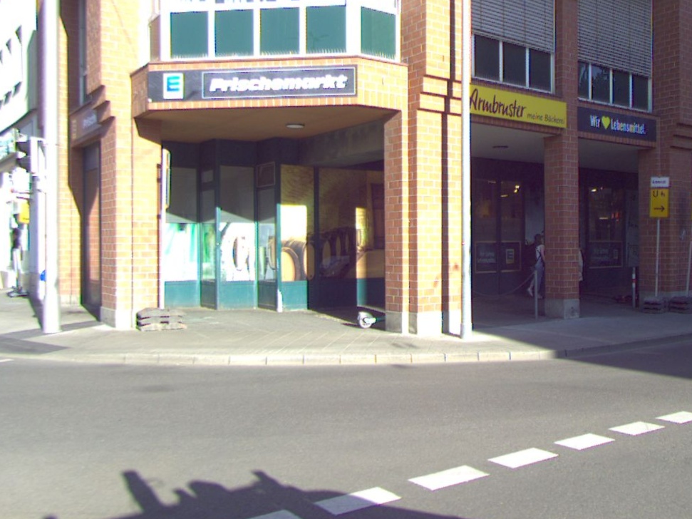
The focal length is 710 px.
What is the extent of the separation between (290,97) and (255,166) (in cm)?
432

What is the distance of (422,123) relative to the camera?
11588 mm

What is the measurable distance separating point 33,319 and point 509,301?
10248 millimetres

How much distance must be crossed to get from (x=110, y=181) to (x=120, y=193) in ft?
1.24

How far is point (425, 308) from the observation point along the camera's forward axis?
38.3ft

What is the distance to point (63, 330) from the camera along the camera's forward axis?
12.6 metres

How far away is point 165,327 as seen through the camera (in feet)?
41.0

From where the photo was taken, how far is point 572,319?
44.2 ft

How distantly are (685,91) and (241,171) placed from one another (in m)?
10.6

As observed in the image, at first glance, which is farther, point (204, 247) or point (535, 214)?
point (535, 214)

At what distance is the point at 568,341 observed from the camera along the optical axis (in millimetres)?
10936

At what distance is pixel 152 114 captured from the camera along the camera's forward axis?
12510 millimetres

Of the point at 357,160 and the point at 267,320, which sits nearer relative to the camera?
the point at 267,320

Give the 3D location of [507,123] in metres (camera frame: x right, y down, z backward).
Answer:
(3.09, -2.49, -13.26)

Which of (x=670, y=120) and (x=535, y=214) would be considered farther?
(x=535, y=214)

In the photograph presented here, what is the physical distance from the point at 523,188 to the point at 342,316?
7652 millimetres

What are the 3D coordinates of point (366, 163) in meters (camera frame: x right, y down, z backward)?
(0.48, -2.10, -16.03)

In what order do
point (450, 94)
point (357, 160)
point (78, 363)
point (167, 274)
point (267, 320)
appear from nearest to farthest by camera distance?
point (78, 363) < point (450, 94) < point (267, 320) < point (357, 160) < point (167, 274)

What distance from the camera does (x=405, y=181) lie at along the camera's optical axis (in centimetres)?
1171

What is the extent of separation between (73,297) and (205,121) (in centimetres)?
605

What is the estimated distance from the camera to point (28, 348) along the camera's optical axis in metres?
11.2

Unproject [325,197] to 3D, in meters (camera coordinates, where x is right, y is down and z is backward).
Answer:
(-0.43, -1.31, -15.48)

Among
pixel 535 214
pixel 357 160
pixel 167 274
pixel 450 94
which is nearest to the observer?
pixel 450 94
